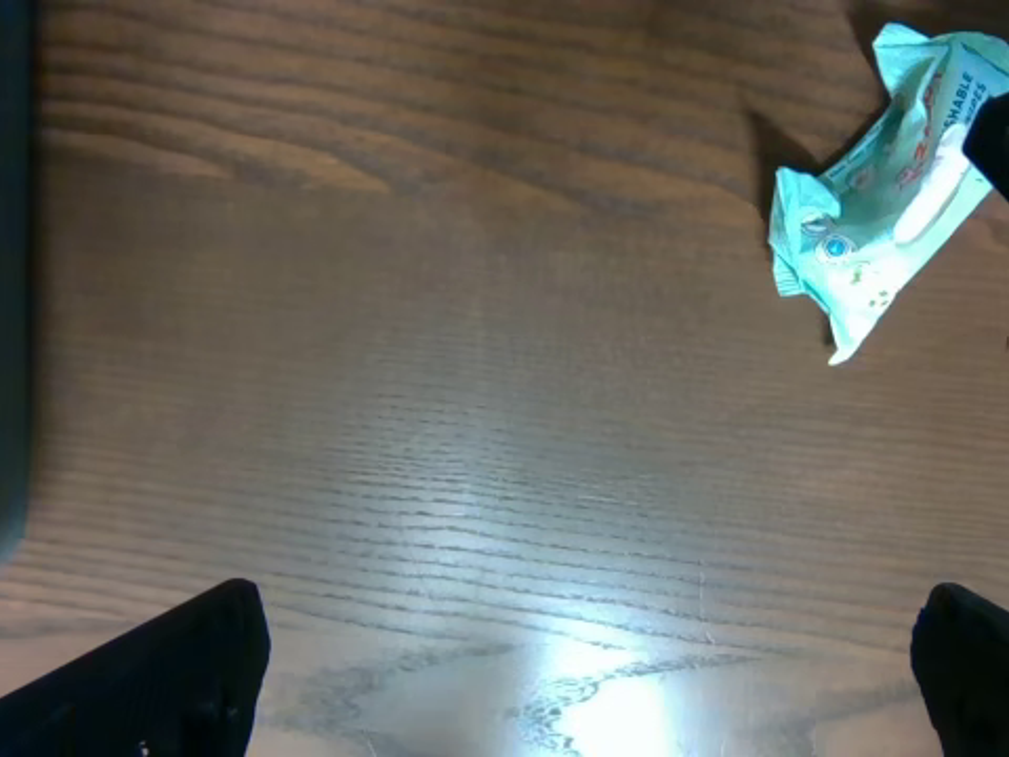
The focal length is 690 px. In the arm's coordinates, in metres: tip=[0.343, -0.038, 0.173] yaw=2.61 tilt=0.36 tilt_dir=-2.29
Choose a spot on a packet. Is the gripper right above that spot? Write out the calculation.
Packet: at (867, 219)
Spot straight below the gripper: (552, 416)
Gap right in the picture ≈ 0.108 m
Gap up in the picture ≈ 0.076 m
Picture right, in the arm's axes = (cos(yaw), sin(yaw)) = (cos(2.61), sin(2.61)) = (-0.862, 0.507)
Picture up, in the arm's axes = (-sin(yaw), cos(yaw)) = (-0.507, -0.862)
Move = gap right · picture right + gap up · picture up = 0.108 · (-0.862, 0.507) + 0.076 · (-0.507, -0.862) = (-0.132, -0.011) m
Goal = tip + move = (0.343, -0.038) + (-0.132, -0.011) = (0.211, -0.049) m
Length of the move = √((-0.132)² + (-0.011)²) = 0.132 m
Lined up (within 0.02 m)? 0.132 ≥ 0.02, so no
